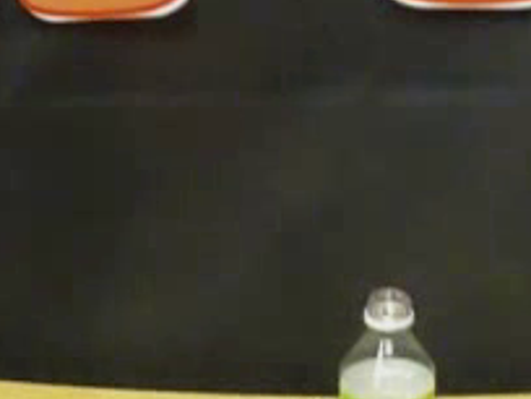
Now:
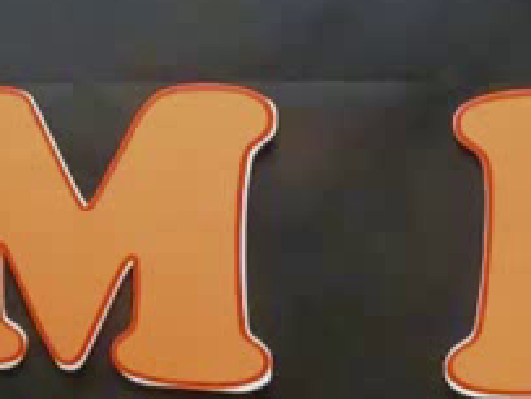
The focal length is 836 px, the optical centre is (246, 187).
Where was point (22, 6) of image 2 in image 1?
out of view
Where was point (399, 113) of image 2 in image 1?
out of view
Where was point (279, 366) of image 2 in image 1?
out of view
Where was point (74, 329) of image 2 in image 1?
out of view
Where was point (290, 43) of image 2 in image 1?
out of view
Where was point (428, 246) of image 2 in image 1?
out of view
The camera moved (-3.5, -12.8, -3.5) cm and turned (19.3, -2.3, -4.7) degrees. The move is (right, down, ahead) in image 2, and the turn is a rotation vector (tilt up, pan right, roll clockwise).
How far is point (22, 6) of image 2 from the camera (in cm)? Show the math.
Same point in image 1: out of view, so can't triangulate
Estimated depth ~ 79.1 cm
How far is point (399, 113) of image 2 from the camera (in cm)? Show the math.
Same point in image 1: out of view, so can't triangulate
Estimated depth ~ 72.3 cm
